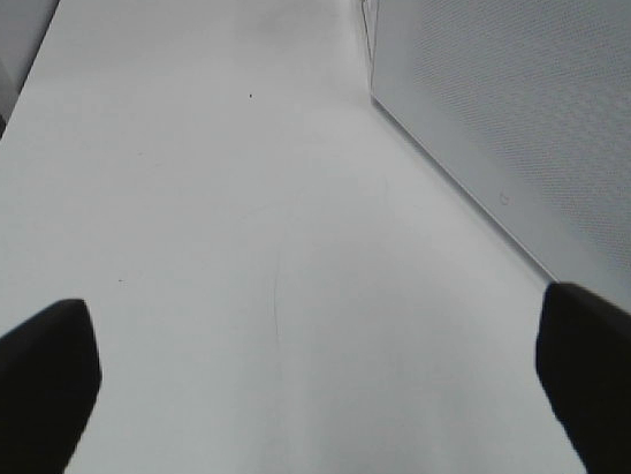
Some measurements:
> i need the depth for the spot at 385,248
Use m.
It's about 0.447 meters away.
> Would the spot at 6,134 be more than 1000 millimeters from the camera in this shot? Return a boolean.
False
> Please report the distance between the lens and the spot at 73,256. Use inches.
The spot at 73,256 sits about 17.8 inches away.
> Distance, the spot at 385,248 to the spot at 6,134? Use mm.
I'd say 375 millimeters.
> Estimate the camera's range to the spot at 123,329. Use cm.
I'd estimate 41.0 centimeters.
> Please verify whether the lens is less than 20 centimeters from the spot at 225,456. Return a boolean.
False
